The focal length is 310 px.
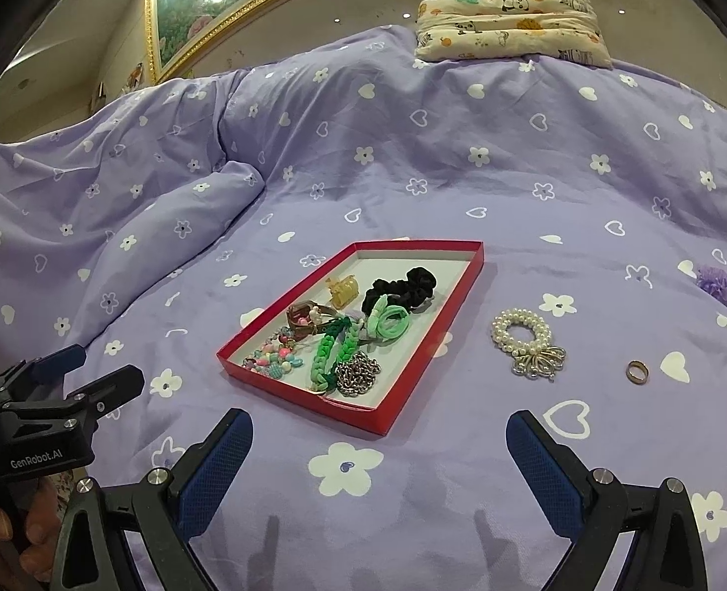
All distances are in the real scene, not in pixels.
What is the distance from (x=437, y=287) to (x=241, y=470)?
284mm

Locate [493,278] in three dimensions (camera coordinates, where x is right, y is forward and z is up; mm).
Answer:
(155, 344, 23)

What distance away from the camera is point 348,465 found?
15.8 cm

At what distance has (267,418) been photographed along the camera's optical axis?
0.694 ft

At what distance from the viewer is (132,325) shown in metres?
0.444

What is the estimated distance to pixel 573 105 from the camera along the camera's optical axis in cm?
40.1

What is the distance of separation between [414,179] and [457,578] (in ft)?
1.998

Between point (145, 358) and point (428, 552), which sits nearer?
point (428, 552)

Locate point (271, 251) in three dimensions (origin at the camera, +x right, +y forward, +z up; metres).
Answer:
(-0.177, 0.565, 0.086)

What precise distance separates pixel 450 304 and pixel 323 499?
202mm

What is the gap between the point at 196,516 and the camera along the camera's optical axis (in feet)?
0.197

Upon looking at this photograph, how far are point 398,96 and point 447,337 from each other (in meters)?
0.525

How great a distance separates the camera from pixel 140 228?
563 millimetres

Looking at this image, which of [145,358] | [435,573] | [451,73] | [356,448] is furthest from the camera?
[451,73]

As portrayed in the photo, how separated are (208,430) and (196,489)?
0.150 m

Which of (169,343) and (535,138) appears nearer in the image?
(169,343)

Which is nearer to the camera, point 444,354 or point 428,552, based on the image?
point 428,552

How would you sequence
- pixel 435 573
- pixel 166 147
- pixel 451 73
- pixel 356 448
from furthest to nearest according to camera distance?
1. pixel 166 147
2. pixel 451 73
3. pixel 356 448
4. pixel 435 573

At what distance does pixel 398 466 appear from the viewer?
153 millimetres

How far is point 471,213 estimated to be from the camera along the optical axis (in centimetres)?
48.0

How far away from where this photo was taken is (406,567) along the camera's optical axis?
100mm

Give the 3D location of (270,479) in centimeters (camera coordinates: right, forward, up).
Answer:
(-5.9, 15.6, -11.1)

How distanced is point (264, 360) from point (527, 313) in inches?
10.59
